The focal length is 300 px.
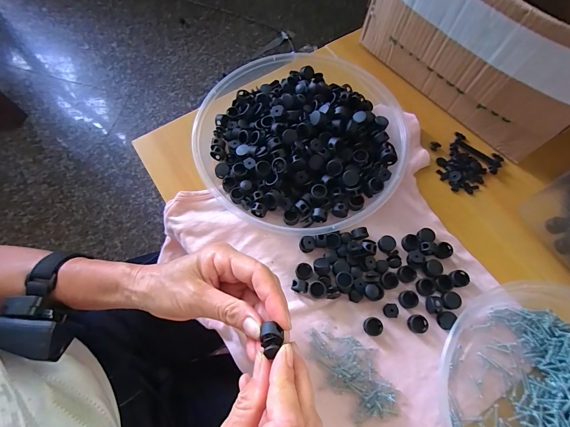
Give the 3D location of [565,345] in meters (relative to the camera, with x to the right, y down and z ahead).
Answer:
(0.256, 0.121, 0.275)

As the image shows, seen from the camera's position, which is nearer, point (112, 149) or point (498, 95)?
point (498, 95)

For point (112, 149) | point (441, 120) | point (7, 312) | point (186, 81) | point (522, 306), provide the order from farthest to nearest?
1. point (186, 81)
2. point (112, 149)
3. point (441, 120)
4. point (522, 306)
5. point (7, 312)

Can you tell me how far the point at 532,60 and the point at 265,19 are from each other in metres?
1.112

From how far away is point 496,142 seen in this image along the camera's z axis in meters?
0.364

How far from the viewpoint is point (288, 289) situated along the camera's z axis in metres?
0.310

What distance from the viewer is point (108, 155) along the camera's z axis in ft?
3.111

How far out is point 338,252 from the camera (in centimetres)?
31.6

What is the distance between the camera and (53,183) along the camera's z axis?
907 mm

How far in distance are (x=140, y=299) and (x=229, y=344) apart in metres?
0.125

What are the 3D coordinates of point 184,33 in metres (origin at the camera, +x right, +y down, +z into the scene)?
(-0.377, -0.672, 1.122)

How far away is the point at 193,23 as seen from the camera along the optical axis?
1139 mm

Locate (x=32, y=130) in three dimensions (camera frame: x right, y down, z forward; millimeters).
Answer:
(-811, -266, 966)

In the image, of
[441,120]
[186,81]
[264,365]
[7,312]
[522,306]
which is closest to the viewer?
[264,365]

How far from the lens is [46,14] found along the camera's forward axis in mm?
1140

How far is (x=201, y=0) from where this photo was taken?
1231mm

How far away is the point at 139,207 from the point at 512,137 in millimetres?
892

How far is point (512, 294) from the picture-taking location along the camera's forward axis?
0.290 meters

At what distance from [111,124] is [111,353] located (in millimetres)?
854

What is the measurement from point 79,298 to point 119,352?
0.145 metres

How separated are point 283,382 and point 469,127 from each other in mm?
371

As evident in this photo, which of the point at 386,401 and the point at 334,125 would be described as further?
the point at 334,125

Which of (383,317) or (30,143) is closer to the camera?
(383,317)
